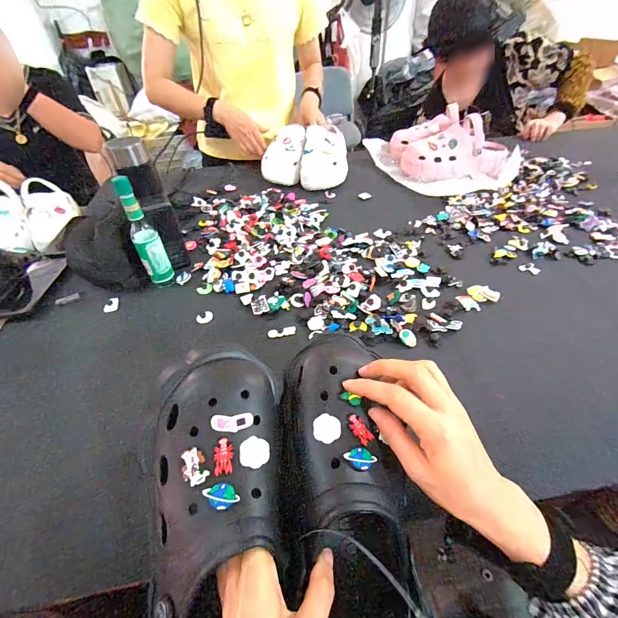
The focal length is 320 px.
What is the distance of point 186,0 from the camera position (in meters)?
0.739

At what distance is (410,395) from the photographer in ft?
0.842

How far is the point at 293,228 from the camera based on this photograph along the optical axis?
652 millimetres

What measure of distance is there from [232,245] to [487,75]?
40.81 inches

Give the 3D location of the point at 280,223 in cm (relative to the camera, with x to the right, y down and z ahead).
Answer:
(-6.0, -17.8, 66.6)

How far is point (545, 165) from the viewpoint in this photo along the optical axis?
0.864m

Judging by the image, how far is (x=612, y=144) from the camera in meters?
0.889

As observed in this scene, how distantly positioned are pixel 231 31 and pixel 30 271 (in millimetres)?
720

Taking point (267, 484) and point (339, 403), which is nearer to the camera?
point (267, 484)

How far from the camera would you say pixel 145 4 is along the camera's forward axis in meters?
0.759

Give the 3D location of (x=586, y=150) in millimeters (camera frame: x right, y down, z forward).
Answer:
(784, -449, 901)

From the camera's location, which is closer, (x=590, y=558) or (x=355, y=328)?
(x=590, y=558)

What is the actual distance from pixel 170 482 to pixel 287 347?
0.241m

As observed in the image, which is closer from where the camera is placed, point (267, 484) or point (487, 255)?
point (267, 484)

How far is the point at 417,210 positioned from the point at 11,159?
1.244m

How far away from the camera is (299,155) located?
0.815 metres

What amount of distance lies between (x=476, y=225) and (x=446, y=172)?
20.7cm

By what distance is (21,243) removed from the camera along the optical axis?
0.812m

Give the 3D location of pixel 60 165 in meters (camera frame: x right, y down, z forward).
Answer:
(-0.838, -0.484, 1.075)

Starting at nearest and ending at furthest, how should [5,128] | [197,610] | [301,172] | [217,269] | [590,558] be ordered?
[197,610] < [590,558] < [217,269] < [301,172] < [5,128]

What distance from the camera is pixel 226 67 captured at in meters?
0.794

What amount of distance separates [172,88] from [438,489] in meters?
0.979

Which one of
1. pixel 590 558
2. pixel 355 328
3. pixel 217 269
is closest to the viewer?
pixel 590 558
